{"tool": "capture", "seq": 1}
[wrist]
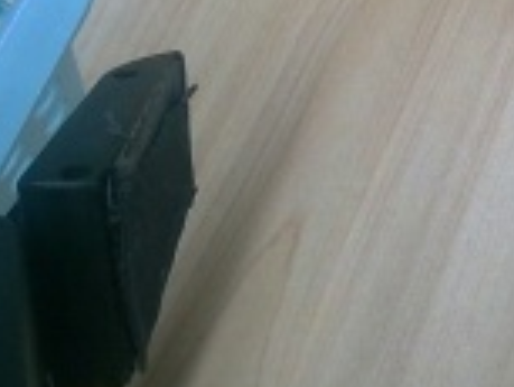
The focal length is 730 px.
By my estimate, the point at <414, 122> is 20.4 cm from the camera.
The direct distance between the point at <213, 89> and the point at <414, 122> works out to 5.7 cm.
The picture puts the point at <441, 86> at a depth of 20.7 cm.
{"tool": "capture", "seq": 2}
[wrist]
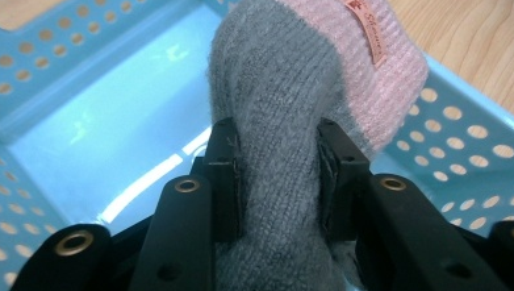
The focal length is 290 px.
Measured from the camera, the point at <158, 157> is 20.3 cm away.
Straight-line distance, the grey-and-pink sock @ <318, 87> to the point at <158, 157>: 14.5 cm.
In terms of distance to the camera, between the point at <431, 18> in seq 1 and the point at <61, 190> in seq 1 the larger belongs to the point at <431, 18> in seq 1.
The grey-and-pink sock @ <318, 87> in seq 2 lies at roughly 9.2 cm from the camera.
